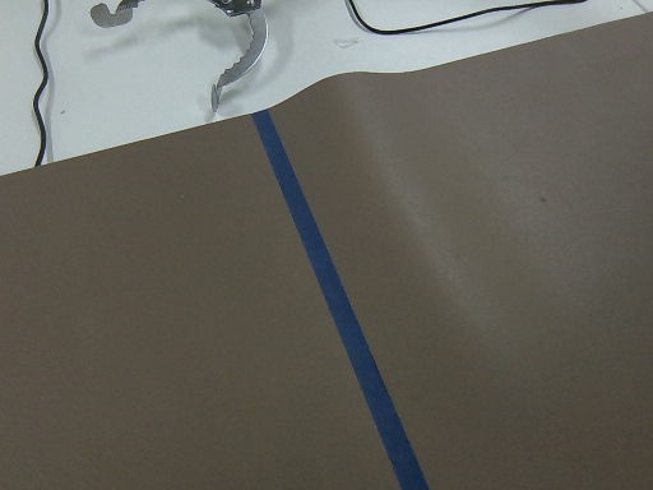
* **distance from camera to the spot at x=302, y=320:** 27.2 cm
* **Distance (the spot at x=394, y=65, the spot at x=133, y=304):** 35.1 cm
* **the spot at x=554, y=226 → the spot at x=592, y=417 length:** 9.9 cm
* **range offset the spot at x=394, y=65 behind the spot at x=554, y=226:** 24.1 cm
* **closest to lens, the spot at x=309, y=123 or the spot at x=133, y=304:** the spot at x=133, y=304
